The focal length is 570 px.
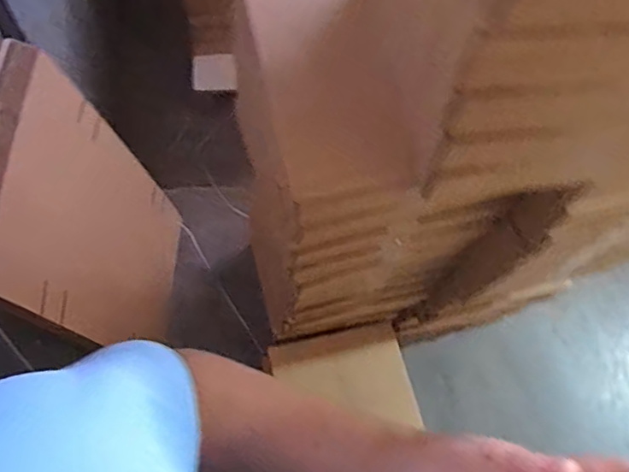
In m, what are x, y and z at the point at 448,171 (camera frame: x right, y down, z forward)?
(0.119, -0.058, 0.521)

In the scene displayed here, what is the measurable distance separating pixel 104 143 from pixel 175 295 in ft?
2.146

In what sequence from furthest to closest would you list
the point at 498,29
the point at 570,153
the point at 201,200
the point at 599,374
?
1. the point at 201,200
2. the point at 599,374
3. the point at 570,153
4. the point at 498,29

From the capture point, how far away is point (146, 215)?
1501 mm

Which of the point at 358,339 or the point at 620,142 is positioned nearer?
the point at 620,142

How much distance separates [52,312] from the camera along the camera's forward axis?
3.254 ft

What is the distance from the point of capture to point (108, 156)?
1.303 m

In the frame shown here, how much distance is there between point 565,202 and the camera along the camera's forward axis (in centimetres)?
65.0

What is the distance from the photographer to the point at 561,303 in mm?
1627

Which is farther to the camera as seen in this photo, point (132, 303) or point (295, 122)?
point (132, 303)

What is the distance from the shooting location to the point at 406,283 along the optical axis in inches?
43.63

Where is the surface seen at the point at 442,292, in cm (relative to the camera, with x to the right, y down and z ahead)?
(25.7, 11.3, 118.0)

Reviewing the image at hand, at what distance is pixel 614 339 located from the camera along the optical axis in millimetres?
1631

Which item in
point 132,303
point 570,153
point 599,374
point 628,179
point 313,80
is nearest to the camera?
point 570,153

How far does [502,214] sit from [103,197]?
0.920 meters

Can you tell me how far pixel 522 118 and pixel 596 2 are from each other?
11.4 centimetres

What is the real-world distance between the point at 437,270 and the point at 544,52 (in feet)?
2.416

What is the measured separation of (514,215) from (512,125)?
0.349 metres

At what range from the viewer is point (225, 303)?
171.8cm

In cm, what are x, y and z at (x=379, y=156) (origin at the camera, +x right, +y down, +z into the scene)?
(8.6, -10.5, 76.3)

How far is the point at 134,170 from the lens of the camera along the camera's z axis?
4.617ft

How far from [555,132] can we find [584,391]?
1328 millimetres

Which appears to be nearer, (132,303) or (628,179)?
(628,179)
